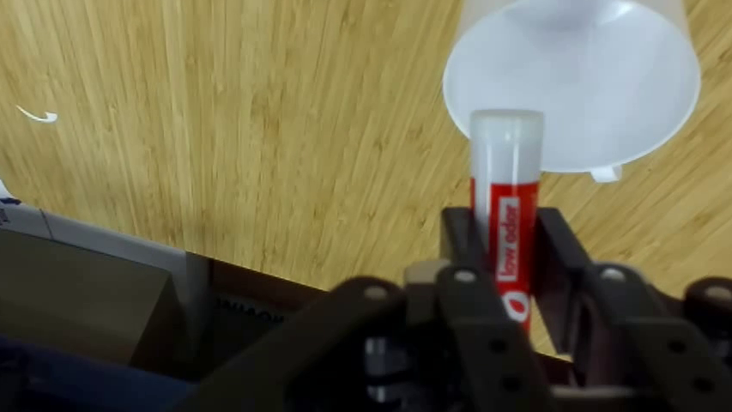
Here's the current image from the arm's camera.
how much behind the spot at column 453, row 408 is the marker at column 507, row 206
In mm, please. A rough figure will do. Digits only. 61
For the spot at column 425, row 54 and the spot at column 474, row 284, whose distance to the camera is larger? spot at column 425, row 54
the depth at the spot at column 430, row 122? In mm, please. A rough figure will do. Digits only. 335
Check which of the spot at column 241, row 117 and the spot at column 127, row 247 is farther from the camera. spot at column 127, row 247
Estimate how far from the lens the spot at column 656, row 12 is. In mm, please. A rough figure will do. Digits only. 163
